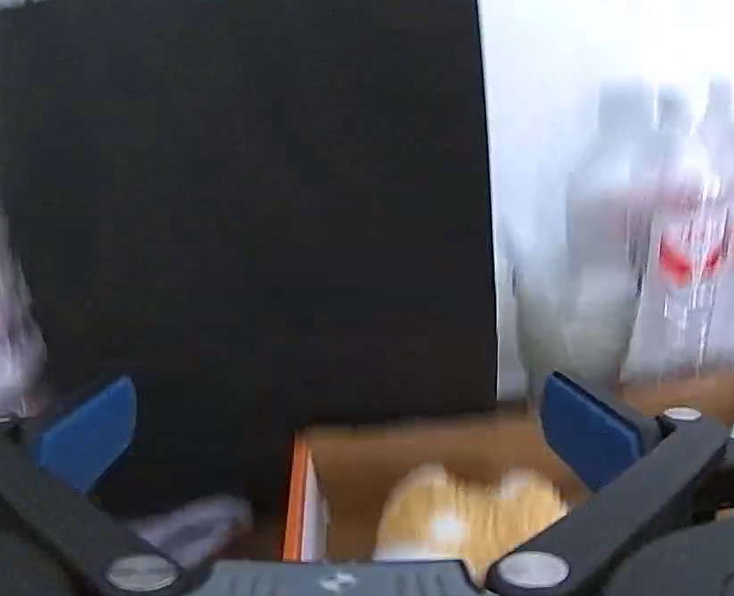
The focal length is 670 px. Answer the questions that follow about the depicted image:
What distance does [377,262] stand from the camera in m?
0.333

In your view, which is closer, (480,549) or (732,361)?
(480,549)

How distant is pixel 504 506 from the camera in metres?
0.340

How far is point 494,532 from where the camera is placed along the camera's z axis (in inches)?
13.03

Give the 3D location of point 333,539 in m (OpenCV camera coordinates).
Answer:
(-0.019, 0.143, 0.378)

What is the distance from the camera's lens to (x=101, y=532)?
6.8 centimetres

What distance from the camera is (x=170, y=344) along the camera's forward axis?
0.358 meters

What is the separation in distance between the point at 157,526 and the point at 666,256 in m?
0.355

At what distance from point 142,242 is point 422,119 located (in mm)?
155

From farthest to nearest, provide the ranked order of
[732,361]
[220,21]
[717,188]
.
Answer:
[732,361], [717,188], [220,21]

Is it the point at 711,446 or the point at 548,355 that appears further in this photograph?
the point at 548,355

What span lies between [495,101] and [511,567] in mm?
379

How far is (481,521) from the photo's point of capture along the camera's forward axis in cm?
33.4

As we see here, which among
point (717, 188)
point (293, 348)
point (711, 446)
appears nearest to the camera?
point (711, 446)

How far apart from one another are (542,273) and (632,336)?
7.7 cm

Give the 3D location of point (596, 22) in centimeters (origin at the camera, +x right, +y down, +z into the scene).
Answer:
(14.8, -17.0, 38.1)

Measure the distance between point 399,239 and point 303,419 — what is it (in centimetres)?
12.2

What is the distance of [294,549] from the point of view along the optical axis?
296 mm

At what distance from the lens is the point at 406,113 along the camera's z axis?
0.977 feet

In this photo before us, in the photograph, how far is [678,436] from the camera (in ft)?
0.295

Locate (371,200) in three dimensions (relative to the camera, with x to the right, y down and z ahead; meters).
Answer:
(0.002, -0.047, 0.318)

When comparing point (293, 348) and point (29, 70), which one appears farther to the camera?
point (293, 348)

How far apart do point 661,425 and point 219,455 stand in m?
0.328
